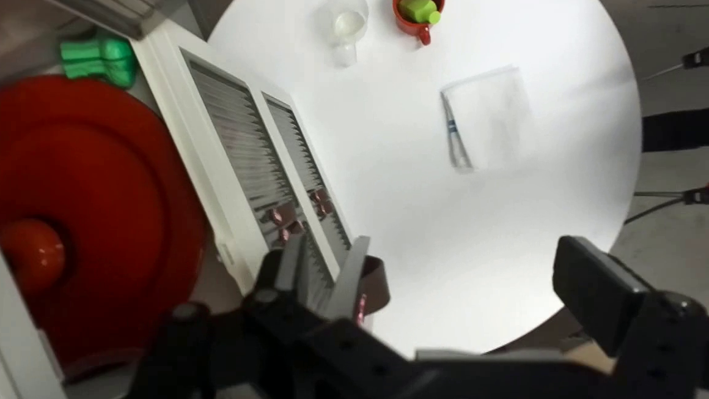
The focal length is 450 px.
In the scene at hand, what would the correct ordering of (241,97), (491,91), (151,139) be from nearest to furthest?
(151,139), (241,97), (491,91)

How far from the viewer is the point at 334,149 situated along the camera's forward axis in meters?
0.943

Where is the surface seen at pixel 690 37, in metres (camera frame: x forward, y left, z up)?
(1.383, -1.009, 0.486)

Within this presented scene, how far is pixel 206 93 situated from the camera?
0.434m

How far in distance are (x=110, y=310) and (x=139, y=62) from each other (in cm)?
22.2

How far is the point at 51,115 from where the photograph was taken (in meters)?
0.378

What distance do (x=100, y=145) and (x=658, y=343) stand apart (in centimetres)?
41.5

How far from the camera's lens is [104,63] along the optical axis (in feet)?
1.141

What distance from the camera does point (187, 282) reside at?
40.4cm

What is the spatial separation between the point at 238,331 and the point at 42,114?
37.2cm

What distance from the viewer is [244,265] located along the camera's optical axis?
359mm

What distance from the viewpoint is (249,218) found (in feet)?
1.316

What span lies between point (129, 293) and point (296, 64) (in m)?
0.660

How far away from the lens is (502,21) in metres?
0.897

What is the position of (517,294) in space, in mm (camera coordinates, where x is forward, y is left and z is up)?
(912, -330, -193)

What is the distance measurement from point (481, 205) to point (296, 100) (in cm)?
44.1

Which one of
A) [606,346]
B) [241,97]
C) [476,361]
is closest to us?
[476,361]

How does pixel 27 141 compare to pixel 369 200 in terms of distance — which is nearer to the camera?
pixel 27 141

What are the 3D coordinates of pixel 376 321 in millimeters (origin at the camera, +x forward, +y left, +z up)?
(945, -47, -258)

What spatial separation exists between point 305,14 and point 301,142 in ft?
1.014

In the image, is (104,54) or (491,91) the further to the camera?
(491,91)

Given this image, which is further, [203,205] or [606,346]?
[203,205]

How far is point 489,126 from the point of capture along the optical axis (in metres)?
0.899
